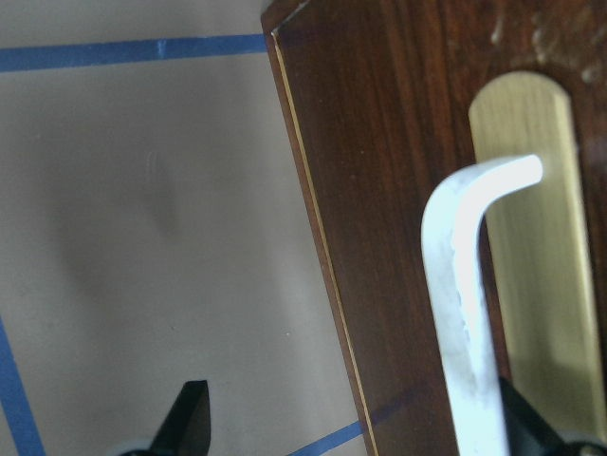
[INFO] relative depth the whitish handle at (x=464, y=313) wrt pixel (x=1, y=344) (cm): -8.8
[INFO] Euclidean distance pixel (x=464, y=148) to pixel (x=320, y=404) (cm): 18.9
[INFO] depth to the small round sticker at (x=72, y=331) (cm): not in the image
